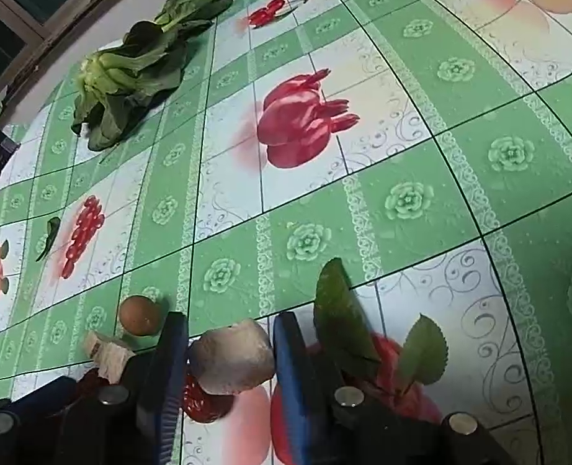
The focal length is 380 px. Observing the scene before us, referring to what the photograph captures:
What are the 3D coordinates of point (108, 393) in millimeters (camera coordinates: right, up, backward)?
(-39, -37, -74)

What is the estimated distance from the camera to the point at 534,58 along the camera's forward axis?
5.92 inches

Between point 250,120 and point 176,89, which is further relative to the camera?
point 176,89

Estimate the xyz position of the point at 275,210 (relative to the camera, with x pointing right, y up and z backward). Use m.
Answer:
(-0.005, 0.011, -0.191)

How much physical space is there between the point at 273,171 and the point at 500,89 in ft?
0.426

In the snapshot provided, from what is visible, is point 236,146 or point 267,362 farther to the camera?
point 236,146

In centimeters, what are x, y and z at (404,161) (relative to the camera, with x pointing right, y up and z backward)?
(5.5, 3.1, -16.6)

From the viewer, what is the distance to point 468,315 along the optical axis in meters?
0.119

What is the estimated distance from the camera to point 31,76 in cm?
105.2

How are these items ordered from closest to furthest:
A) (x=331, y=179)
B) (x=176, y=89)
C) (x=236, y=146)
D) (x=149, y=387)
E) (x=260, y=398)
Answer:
(x=149, y=387), (x=260, y=398), (x=331, y=179), (x=236, y=146), (x=176, y=89)

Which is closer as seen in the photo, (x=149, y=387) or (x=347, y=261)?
(x=149, y=387)

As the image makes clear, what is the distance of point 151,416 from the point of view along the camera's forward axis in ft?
0.231

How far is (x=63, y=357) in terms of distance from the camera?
0.217 metres

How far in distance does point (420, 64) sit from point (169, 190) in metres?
0.182

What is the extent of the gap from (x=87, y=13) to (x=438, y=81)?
1.224 meters

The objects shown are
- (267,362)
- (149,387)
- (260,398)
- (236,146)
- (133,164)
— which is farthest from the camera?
(133,164)

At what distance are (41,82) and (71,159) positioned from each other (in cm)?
102.6

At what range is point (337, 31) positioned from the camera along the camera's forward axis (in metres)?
0.257

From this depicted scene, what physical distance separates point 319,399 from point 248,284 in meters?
0.100

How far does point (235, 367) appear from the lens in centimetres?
10.8

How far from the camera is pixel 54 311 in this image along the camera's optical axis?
25.4 cm

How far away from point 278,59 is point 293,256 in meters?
0.179

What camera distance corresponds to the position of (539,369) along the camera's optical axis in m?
0.096
